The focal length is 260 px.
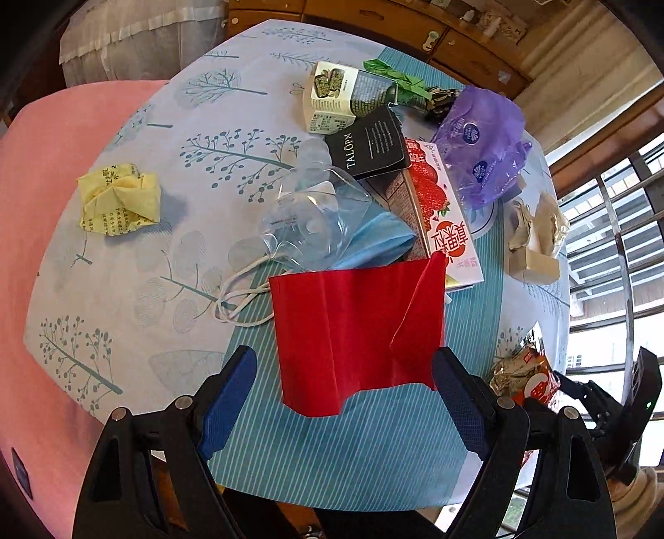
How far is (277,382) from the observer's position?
16.4cm

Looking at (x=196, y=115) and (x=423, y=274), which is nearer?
(x=423, y=274)

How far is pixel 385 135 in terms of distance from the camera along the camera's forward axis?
18.5 cm

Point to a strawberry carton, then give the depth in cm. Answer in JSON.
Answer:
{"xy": [440, 215], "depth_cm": 18.3}

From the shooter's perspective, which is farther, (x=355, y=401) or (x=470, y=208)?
(x=470, y=208)

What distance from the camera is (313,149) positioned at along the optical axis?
20.4 cm

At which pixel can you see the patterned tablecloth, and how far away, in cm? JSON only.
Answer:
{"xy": [208, 124], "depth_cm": 19.7}

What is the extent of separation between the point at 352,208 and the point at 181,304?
0.136 m

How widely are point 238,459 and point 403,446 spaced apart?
12.8cm

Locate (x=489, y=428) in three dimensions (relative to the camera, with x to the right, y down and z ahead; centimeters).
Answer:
(4.7, 4.6, 6.2)

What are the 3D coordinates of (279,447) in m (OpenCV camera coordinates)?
(-0.045, 0.117, 0.152)

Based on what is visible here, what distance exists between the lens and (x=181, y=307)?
0.158 meters

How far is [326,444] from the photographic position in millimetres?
161

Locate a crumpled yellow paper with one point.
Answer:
[120,199]

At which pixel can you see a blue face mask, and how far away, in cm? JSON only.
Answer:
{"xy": [377, 244], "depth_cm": 16.5}

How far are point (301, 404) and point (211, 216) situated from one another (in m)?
0.155

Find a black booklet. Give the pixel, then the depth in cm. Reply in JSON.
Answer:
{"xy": [369, 145], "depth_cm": 19.3}

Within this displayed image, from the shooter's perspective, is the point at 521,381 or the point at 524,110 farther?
the point at 524,110

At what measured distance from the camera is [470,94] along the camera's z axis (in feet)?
0.664

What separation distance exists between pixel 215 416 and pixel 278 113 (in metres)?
0.271

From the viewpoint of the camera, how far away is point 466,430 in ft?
0.238

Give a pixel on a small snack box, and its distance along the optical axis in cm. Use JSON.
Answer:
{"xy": [332, 99], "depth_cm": 21.3}

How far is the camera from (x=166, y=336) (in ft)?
0.492
